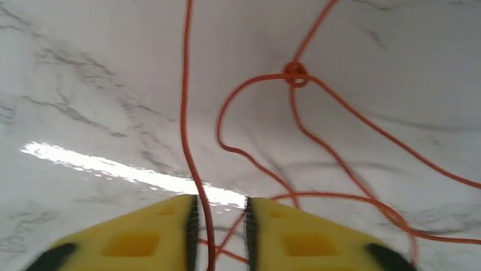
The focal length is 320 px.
What advance is still needed to bring the fingertips level with the small knot at (295, 70), in mm?
53
Does the end effector have to travel left to line up with the small knot at (295, 70)?
no
Q: Based on the wrist camera image, which vertical direction must the end effector shift to point directly at the small knot at (295, 70)?
up
